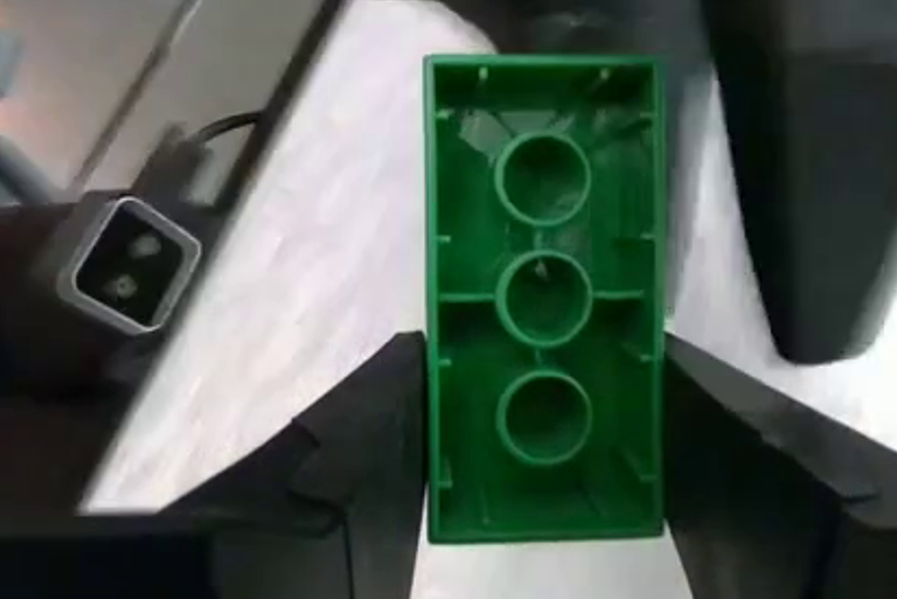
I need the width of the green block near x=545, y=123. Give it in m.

The physical width of the green block near x=545, y=123 comes out to 0.032 m.

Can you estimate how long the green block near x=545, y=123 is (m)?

The physical length of the green block near x=545, y=123 comes to roughly 0.065 m.

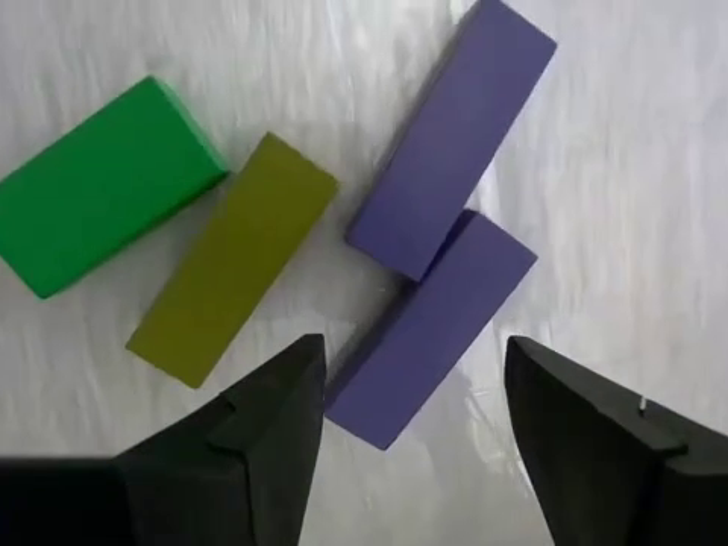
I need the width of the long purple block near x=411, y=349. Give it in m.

The physical width of the long purple block near x=411, y=349 comes out to 0.025 m.

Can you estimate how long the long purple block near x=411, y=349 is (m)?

The physical length of the long purple block near x=411, y=349 comes to roughly 0.075 m.

